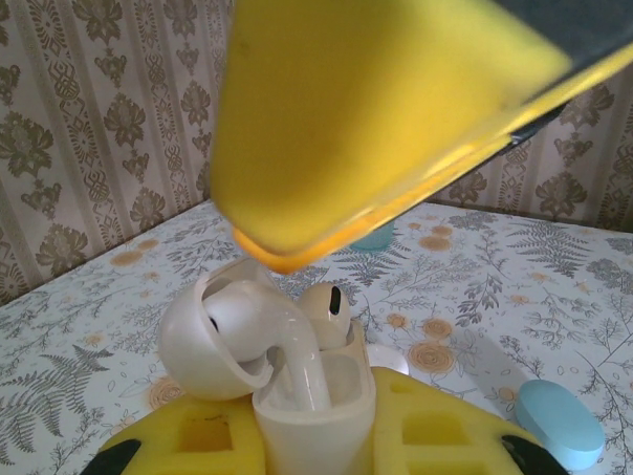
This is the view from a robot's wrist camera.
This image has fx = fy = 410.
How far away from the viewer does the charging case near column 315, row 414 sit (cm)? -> 6.2
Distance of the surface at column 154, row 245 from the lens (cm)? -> 57.1
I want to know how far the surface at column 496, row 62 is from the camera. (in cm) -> 3.5
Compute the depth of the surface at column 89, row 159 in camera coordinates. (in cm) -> 53.4
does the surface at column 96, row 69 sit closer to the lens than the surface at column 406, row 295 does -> no
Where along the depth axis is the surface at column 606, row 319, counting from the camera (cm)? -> 39.2
